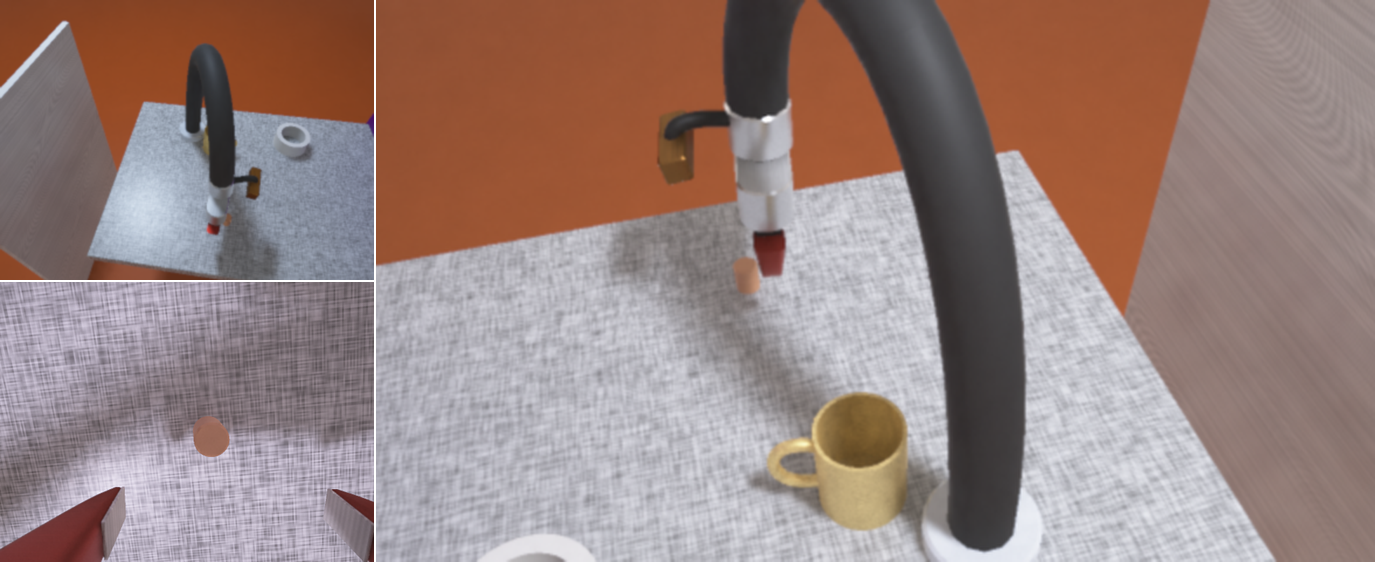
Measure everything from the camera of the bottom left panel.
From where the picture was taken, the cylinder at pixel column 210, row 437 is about 14.4 cm away.
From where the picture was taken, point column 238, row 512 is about 18.6 cm away.
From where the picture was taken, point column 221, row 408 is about 17.2 cm away.
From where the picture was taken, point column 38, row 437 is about 17.7 cm away.
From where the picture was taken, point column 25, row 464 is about 18.1 cm away.
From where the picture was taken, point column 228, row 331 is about 16.3 cm away.
